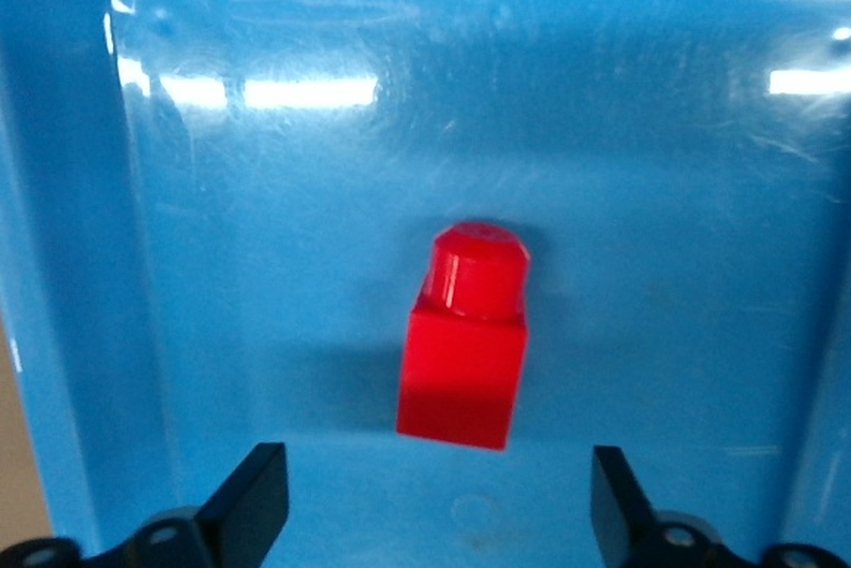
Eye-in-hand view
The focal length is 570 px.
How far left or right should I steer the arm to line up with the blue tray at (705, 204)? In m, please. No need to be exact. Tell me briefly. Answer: 0.08 metres right.
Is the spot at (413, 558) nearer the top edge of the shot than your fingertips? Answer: No.
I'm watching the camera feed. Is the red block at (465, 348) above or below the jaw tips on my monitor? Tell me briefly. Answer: In the 2D image, the red block at (465, 348) is above the jaw tips.
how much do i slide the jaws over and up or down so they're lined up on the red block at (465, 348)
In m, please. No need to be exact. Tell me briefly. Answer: Approximately 0.01 metres right and 0.04 metres up.
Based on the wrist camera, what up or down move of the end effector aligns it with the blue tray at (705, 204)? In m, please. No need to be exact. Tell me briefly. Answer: 0.08 metres up in the wrist view.
